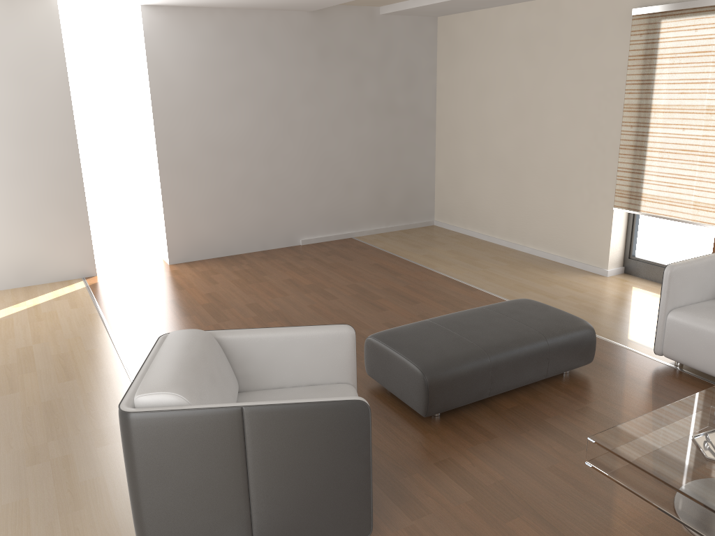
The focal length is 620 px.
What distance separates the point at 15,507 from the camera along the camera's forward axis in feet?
8.93

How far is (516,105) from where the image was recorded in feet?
21.1

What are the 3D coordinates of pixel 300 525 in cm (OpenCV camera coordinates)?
(-22, 98, 236)

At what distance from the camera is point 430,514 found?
2.62 m

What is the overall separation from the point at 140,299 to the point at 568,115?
428cm

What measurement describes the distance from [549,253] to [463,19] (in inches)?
111

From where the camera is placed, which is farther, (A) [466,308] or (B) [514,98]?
(B) [514,98]

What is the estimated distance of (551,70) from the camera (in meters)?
5.97

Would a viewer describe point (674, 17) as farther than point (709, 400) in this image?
Yes

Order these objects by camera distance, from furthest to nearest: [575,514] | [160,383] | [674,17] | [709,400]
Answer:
[674,17] → [709,400] → [575,514] → [160,383]

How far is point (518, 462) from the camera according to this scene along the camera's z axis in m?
2.97

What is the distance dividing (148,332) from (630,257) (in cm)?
431

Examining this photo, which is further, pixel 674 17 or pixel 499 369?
pixel 674 17

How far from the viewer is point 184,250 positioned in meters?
6.49

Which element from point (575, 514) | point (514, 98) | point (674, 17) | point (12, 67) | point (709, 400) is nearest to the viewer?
point (575, 514)

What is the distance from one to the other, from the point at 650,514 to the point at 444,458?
0.91 meters

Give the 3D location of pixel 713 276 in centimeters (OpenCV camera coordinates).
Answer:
(230, 5, 400)

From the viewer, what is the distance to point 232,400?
2.71m

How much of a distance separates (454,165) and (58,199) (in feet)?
14.3

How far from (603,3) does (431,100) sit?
8.31ft

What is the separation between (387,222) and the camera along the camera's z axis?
25.1ft

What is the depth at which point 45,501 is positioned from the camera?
2.76 metres

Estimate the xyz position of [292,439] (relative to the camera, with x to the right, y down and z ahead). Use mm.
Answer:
(-235, 625, 2257)
